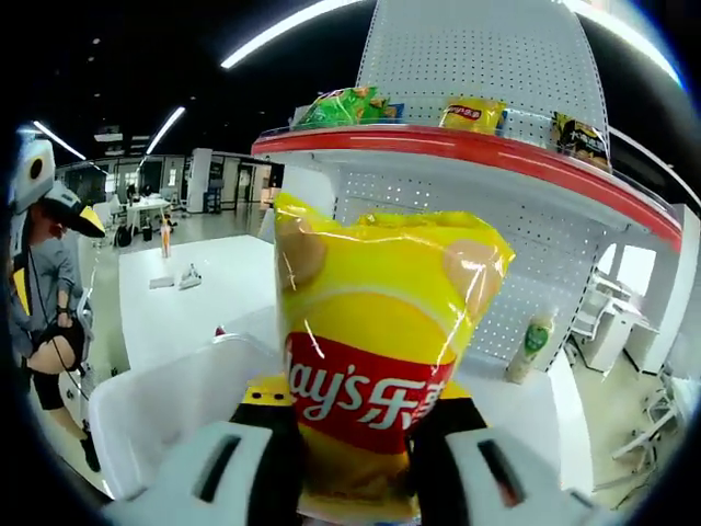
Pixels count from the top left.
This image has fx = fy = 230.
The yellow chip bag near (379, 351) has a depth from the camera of 6 centimeters.
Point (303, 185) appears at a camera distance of 307 centimeters.
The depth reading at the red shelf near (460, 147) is 19 centimeters.
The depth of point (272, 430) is 5 centimeters.
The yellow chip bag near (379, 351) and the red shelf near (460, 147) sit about 21 centimeters from each other.
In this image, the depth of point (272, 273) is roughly 116 centimeters.
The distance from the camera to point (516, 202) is 40 centimeters.
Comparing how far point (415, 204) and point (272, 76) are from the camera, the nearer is point (415, 204).
